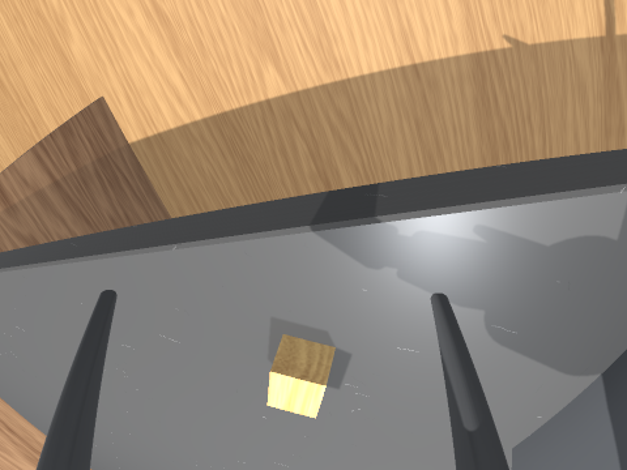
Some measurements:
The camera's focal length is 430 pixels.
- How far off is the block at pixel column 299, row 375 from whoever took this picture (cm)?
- 21.5 cm
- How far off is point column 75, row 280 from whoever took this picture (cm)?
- 25.4 cm
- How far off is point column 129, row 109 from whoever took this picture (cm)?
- 97.7 cm
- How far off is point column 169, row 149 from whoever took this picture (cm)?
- 103.4 cm
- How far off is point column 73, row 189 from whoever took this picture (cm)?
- 86.4 cm
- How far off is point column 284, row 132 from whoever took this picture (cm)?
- 93.8 cm
